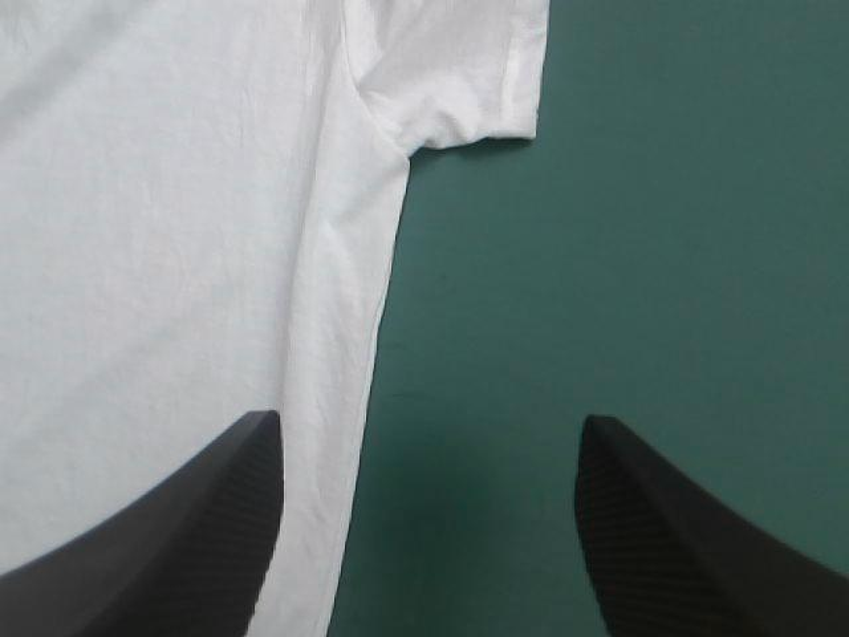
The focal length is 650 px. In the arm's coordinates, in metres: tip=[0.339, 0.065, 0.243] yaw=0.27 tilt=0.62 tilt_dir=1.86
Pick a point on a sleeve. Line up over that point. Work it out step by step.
Sleeve: at (446, 72)
Where the gripper would land: (426, 461)
Offset right in the image ≈ 0.006 m
Offset up in the image ≈ 0.184 m
Image right, in the arm's axes = (cos(yaw), sin(yaw)) = (cos(0.27), sin(0.27)) = (0.964, 0.267)
Image up, in the arm's axes = (-sin(yaw), cos(yaw)) = (-0.267, 0.964)
Move = offset right * image right + offset up * image up = 0.006 * (0.964, 0.267) + 0.184 * (-0.267, 0.964) = (-0.043, 0.179) m
New position = tip + move = (0.339, 0.065) + (-0.043, 0.179) = (0.296, 0.244) m
Distance to move = sqrt((-0.043)^2 + 0.179^2) = 0.184 m
Already lined up (within 0.02 m)? 0.184 >= 0.02, so no
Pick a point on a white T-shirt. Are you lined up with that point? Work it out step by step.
White T-shirt: at (204, 166)
Where the gripper would land: (426, 461)
Offset right in the image ≈ -0.105 m
Offset up in the image ≈ 0.130 m
Image right, in the arm's axes = (cos(yaw), sin(yaw)) = (cos(0.27), sin(0.27)) = (0.964, 0.267)
Image up, in the arm's axes = (-sin(yaw), cos(yaw)) = (-0.267, 0.964)
Move = offset right * image right + offset up * image up = -0.105 * (0.964, 0.267) + 0.130 * (-0.267, 0.964) = (-0.136, 0.097) m
New position = tip + move = (0.339, 0.065) + (-0.136, 0.097) = (0.203, 0.162) m
Distance to move = sqrt((-0.136)^2 + 0.097^2) = 0.167 m
Lined up (within 0.02 m)? 0.167 >= 0.02, so no
